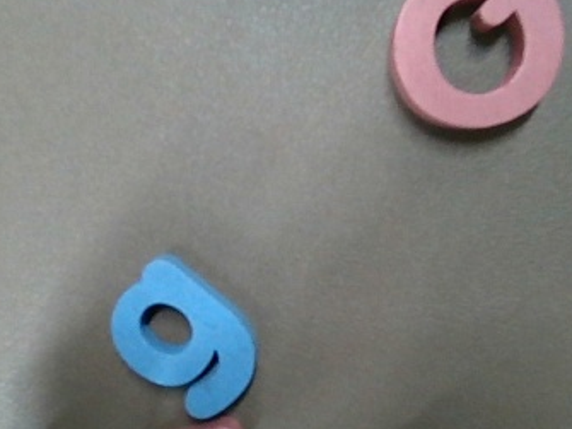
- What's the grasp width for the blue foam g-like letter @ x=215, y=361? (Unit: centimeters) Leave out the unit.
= 3.3
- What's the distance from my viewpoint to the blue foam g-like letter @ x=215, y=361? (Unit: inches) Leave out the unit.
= 5.7
